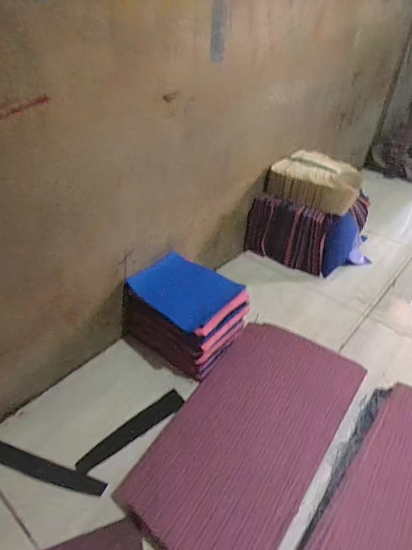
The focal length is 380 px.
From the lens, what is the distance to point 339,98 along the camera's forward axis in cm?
124.5

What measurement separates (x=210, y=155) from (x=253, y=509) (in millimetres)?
696

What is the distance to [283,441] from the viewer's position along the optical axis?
0.674 m

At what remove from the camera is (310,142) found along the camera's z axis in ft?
4.001

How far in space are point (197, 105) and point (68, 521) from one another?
0.763m

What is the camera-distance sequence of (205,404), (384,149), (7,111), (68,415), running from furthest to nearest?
(384,149) > (68,415) > (205,404) > (7,111)

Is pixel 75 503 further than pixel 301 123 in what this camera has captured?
No

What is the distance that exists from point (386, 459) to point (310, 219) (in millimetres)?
621

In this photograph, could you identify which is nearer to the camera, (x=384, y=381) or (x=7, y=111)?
(x=7, y=111)

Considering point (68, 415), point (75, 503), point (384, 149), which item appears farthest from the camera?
point (384, 149)

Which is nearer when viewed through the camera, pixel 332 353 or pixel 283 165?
pixel 332 353

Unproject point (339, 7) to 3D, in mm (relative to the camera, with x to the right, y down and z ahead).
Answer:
(350, -702, 1003)

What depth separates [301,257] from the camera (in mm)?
1129

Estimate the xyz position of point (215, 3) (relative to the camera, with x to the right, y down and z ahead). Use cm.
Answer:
(1.6, -47.2, 66.4)

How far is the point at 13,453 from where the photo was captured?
0.717 m

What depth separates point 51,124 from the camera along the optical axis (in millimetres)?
530

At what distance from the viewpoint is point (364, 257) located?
1.161 m

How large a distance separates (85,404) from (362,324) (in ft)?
2.279

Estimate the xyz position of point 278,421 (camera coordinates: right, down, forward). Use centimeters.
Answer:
(13.4, 27.0, 70.8)

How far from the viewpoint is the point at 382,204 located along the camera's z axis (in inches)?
69.59

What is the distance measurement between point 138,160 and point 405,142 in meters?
1.480

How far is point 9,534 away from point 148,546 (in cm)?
21.9

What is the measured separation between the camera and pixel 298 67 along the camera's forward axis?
993 millimetres
